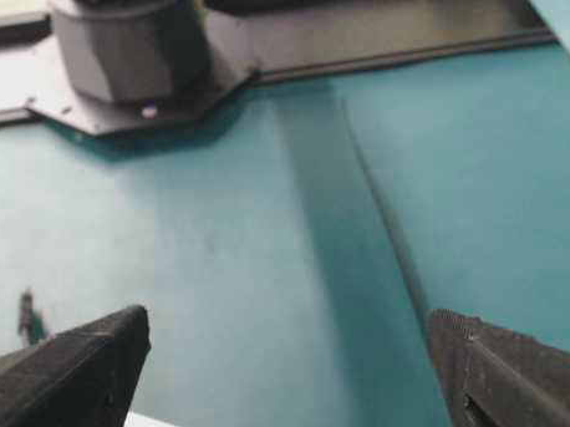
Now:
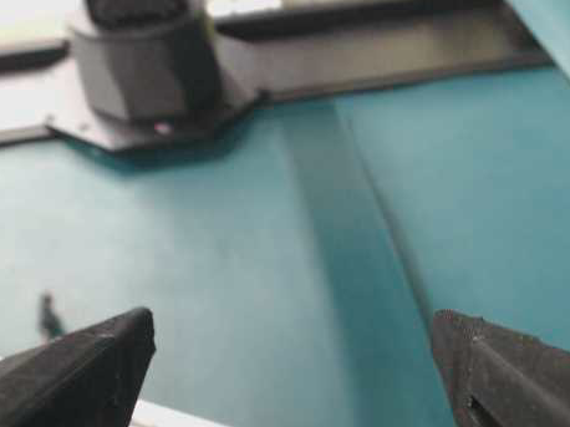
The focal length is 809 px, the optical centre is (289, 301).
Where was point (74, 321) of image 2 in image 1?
[55, 321]
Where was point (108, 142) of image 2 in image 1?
[91, 126]
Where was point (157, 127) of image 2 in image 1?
[142, 110]
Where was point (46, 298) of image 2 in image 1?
[26, 295]
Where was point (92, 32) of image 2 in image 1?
[74, 11]
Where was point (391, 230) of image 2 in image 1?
[387, 223]
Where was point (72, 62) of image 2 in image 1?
[54, 41]
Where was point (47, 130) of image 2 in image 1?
[28, 112]
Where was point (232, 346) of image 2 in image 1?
[221, 348]
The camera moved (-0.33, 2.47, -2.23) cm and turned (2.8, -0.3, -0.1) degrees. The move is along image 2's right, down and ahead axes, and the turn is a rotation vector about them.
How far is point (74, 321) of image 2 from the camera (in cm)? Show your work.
In image 1: (55, 321)
Lens distortion: small
With the camera's turn undone = (55, 321) rotated by (-2.8, 0.3, 0.1) degrees = (59, 360)
Shift in y = 360 − 321 = 39 px
Pixels from centre = 360 − 301 = 59 px
Depth = (focal length × move down − pixels from centre × move ahead) / shift = (809 × 2.47 − 59 × (-2.23)) / 39 = (1998.23 − (-131.57)) / 39 = 2129.8 / 39 = 54.6 cm
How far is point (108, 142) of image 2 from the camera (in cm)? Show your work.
In image 1: (91, 126)
Lens distortion: small
With the camera's turn undone = (91, 126) rotated by (-2.8, 0.3, 0.1) degrees = (98, 167)
Shift in y = 167 − 142 = 25 px
Pixels from centre = 167 − 301 = -134 px
Depth = (focal length × move down − pixels from centre × move ahead) / shift = (809 × 2.47 − (-134) × (-2.23)) / 25 = (1998.23 − 298.82) / 25 = 1699.41 / 25 = 68.0 cm
